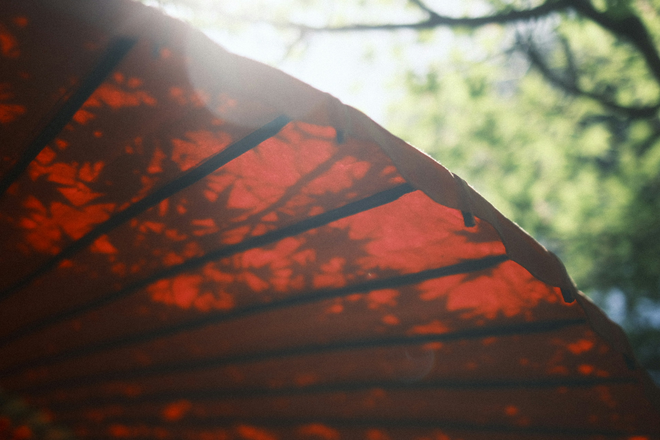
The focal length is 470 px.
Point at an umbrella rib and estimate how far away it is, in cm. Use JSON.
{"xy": [342, 388], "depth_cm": 56.2}
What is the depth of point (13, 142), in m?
0.382
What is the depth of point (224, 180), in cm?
41.8
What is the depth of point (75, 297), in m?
0.479
